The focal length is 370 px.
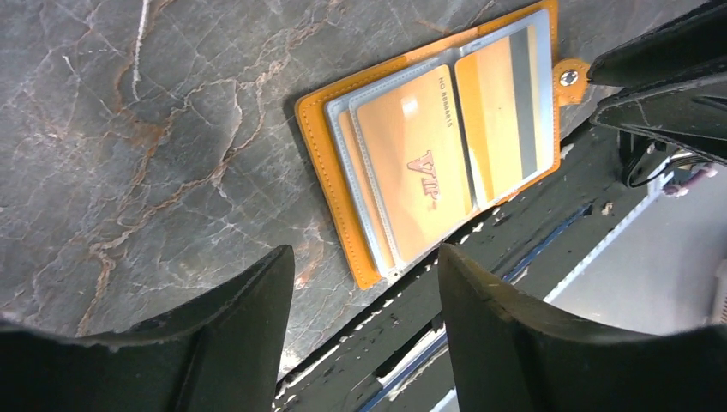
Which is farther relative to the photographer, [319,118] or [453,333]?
[319,118]

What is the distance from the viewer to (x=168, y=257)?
147 mm

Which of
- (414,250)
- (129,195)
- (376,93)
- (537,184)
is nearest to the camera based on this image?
(129,195)

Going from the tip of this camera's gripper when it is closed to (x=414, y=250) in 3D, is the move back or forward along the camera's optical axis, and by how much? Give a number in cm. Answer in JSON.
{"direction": "forward", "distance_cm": 4.7}

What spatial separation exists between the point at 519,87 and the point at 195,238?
175 millimetres

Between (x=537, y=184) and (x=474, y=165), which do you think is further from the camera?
(x=537, y=184)

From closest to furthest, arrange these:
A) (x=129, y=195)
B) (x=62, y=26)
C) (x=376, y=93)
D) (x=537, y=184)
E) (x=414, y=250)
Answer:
1. (x=62, y=26)
2. (x=129, y=195)
3. (x=376, y=93)
4. (x=414, y=250)
5. (x=537, y=184)

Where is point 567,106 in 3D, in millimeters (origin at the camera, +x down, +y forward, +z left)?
(-65, 240, -129)

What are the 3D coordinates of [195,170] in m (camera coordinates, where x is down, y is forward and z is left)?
(-0.014, 0.141, 0.067)

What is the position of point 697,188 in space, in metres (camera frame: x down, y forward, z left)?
(-0.020, 0.391, -0.349)

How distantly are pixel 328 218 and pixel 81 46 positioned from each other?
4.31 inches

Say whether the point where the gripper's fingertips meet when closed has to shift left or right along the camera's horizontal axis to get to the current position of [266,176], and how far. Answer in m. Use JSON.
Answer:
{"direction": "left", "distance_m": 0.041}

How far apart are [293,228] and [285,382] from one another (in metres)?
0.091

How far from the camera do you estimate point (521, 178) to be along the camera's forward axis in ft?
0.734

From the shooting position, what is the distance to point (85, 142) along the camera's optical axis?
0.399 feet

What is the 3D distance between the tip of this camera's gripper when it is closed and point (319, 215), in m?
0.037

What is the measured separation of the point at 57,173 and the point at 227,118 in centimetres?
5.7

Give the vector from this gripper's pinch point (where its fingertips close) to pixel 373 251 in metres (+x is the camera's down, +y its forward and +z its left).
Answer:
(0.004, 0.035, -0.004)

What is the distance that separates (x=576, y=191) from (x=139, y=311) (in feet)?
0.937

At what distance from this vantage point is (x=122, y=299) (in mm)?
144

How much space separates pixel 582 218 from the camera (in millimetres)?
291

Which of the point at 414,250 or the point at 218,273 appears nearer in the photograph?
the point at 218,273

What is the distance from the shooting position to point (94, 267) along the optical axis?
5.32 inches

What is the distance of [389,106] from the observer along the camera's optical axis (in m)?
0.161

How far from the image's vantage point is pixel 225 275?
16.2cm

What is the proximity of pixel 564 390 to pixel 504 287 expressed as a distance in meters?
0.046

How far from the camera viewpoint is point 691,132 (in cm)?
16.1
